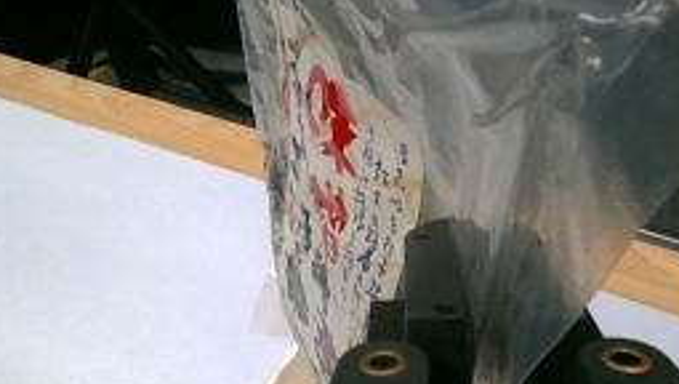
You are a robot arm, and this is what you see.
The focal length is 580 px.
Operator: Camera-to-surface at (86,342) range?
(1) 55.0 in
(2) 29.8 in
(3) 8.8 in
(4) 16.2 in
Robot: (4) 16.2 in
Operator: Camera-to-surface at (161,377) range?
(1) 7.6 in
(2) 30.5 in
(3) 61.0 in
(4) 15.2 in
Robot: (4) 15.2 in
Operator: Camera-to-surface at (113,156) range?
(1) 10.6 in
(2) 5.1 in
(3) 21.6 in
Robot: (3) 21.6 in
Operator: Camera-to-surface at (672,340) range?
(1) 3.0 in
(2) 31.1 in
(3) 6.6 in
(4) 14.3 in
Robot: (4) 14.3 in
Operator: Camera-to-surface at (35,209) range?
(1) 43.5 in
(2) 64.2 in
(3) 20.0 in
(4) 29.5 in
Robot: (3) 20.0 in
